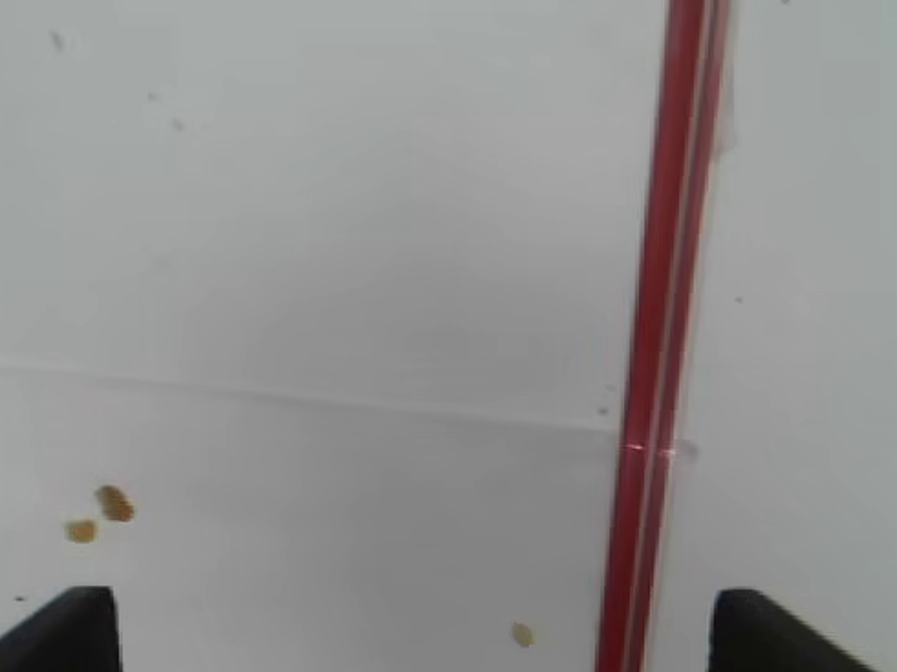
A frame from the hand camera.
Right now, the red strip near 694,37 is 12.1 centimeters from the gripper tips.
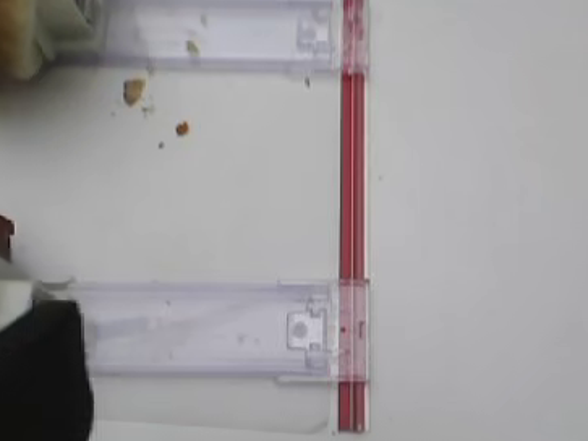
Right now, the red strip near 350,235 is 20.5 centimeters from the gripper tips.
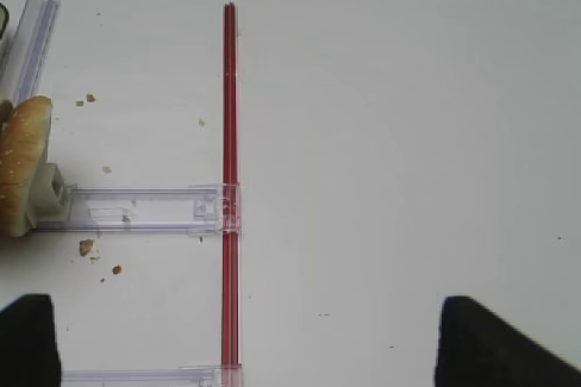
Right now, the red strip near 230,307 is 24.9 centimeters from the gripper tips.
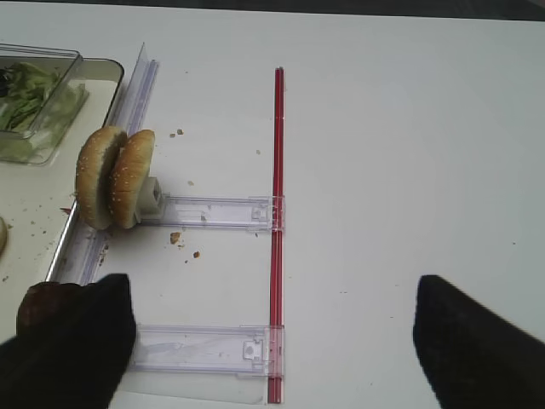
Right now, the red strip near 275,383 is 22.6 centimeters from the gripper tips.
